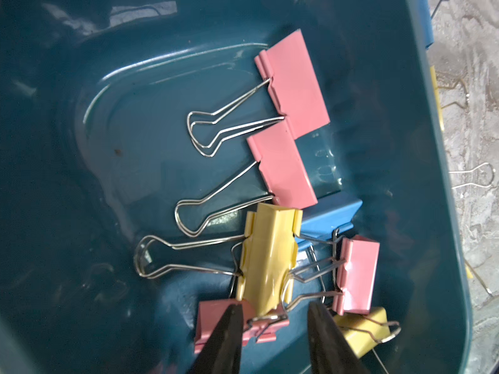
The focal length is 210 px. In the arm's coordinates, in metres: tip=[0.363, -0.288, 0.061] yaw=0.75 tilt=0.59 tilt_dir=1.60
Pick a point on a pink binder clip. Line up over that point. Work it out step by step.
Pink binder clip: at (210, 309)
Going straight down, the gripper lands at: (264, 295)
Error right in the picture ≈ -0.024 m
Error up in the picture ≈ -0.011 m
Picture right, in the arm's axes = (cos(yaw), sin(yaw)) = (cos(0.75), sin(0.75)) = (0.732, 0.682)
Picture up, in the arm's axes = (-sin(yaw), cos(yaw)) = (-0.682, 0.732)
Move = error right × picture right + error up × picture up = -0.024 × (0.732, 0.682) + (-0.011) × (-0.682, 0.732) = (-0.010, -0.024) m
Target = tip + move = (0.363, -0.288) + (-0.010, -0.024) = (0.353, -0.312) m
Distance to move = √((-0.010)² + (-0.024)²) = 0.026 m
Lined up already (within 0.02 m)? 0.026 ≥ 0.02, so no
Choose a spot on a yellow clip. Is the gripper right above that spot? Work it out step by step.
Yellow clip: at (268, 256)
Going straight down, the gripper lands at: (264, 295)
Error right in the picture ≈ 0.003 m
Error up in the picture ≈ 0.019 m
Picture right, in the arm's axes = (cos(yaw), sin(yaw)) = (cos(0.75), sin(0.75)) = (0.732, 0.682)
Picture up, in the arm's axes = (-sin(yaw), cos(yaw)) = (-0.682, 0.732)
Move = error right × picture right + error up × picture up = 0.003 × (0.732, 0.682) + 0.019 × (-0.682, 0.732) = (-0.011, 0.016) m
Target = tip + move = (0.363, -0.288) + (-0.011, 0.016) = (0.352, -0.272) m
Distance to move = √((-0.011)² + 0.016²) = 0.019 m
Lined up (within 0.02 m)? 0.019 < 0.02, so yes
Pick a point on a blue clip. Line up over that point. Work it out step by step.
Blue clip: at (331, 214)
Going straight down, the gripper lands at: (264, 295)
Error right in the picture ≈ 0.050 m
Error up in the picture ≈ 0.035 m
Picture right, in the arm's axes = (cos(yaw), sin(yaw)) = (cos(0.75), sin(0.75)) = (0.732, 0.682)
Picture up, in the arm's axes = (-sin(yaw), cos(yaw)) = (-0.682, 0.732)
Move = error right × picture right + error up × picture up = 0.050 × (0.732, 0.682) + 0.035 × (-0.682, 0.732) = (0.013, 0.060) m
Target = tip + move = (0.363, -0.288) + (0.013, 0.060) = (0.376, -0.228) m
Distance to move = √(0.013² + 0.060²) = 0.061 m
Lined up already (within 0.02 m)? 0.061 ≥ 0.02, so no
